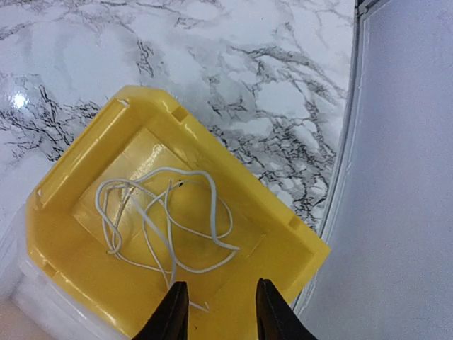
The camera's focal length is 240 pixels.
how far do my fingers have to go to hit the yellow bin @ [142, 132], each way
Roughly is fine.
Answer: 6 cm left, 3 cm up and 12 cm forward, gripper frame.
